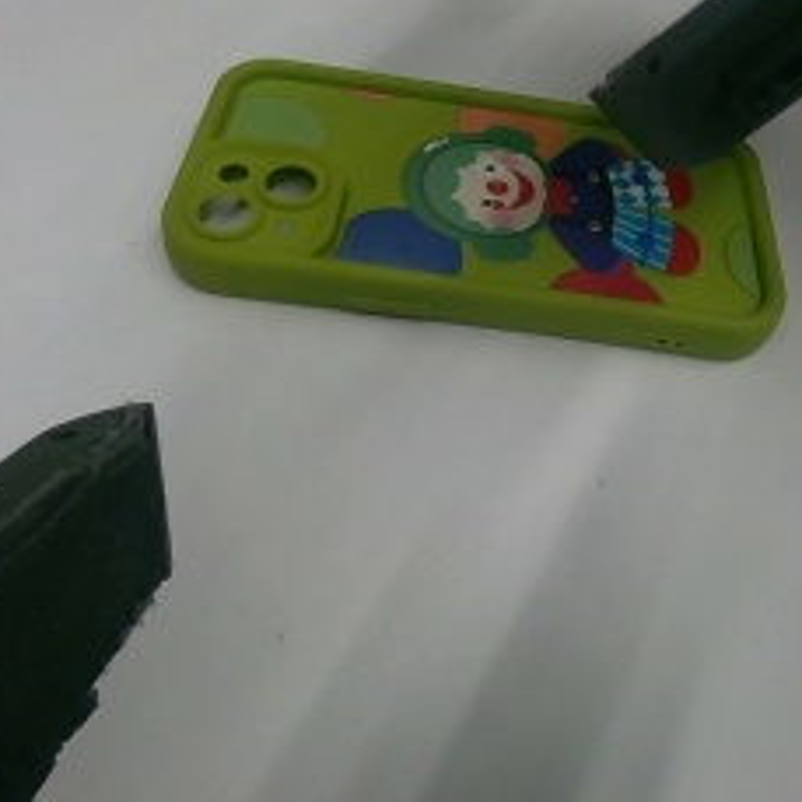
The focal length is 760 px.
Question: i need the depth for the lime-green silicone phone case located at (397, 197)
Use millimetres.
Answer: 191 millimetres

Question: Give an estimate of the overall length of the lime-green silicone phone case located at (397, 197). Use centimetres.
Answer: 15.0 centimetres

